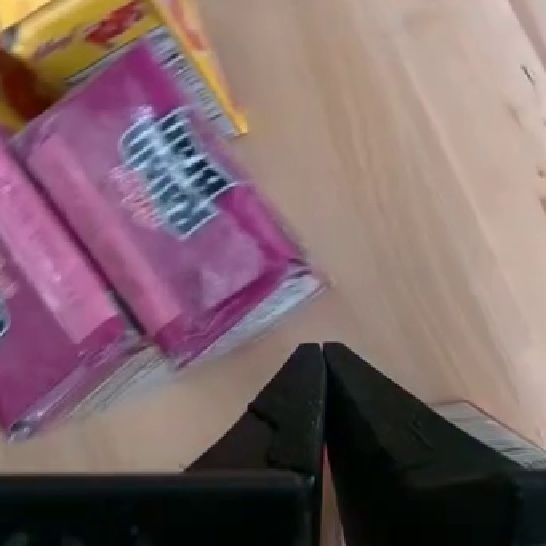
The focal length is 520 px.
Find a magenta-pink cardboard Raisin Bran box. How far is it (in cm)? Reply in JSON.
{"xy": [197, 256], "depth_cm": 12.0}
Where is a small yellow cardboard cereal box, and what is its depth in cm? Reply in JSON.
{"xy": [66, 24], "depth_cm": 13.5}
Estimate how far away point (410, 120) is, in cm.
38.3
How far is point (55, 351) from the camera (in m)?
0.122
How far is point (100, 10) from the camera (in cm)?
13.5
